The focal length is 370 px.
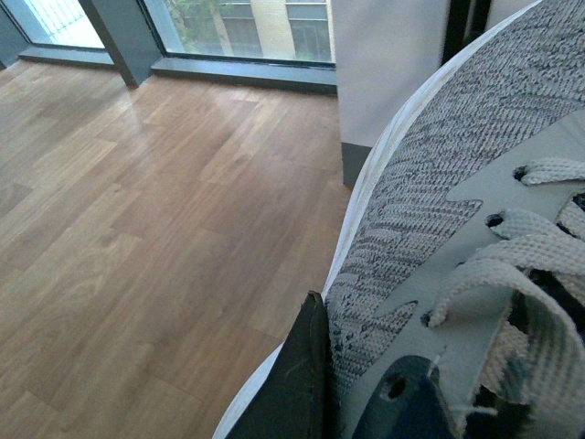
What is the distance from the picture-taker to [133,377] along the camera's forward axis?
2.215 ft

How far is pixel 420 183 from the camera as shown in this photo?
0.094m

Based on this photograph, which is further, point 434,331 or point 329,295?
point 329,295

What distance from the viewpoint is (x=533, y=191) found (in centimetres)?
7.6

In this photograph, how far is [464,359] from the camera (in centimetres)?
6.4

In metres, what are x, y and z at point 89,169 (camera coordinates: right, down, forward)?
(-0.641, -0.174, 1.145)

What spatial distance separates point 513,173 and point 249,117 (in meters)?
1.161

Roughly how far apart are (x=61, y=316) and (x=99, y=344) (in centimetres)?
13.5

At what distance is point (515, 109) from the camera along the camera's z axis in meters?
0.092

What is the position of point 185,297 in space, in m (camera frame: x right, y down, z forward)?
(-0.224, 0.153, 0.765)

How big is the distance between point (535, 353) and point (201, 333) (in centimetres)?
70.4

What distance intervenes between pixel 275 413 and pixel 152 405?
0.688 meters

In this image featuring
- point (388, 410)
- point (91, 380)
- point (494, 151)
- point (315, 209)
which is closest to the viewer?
point (388, 410)

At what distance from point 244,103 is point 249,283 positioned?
719 mm

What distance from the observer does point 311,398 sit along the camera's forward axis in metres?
0.063

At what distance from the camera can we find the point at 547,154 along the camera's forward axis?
80mm

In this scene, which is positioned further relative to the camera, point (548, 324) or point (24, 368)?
point (24, 368)

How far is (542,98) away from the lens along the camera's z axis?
91mm

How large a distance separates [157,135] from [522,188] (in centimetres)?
126.5

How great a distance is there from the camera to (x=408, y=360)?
0.218ft

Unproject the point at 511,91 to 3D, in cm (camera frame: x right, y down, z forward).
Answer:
(5.8, -3.5, 9.6)

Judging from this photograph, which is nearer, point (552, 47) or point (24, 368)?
point (552, 47)

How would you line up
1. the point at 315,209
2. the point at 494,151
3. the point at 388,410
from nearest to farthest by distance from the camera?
the point at 388,410, the point at 494,151, the point at 315,209
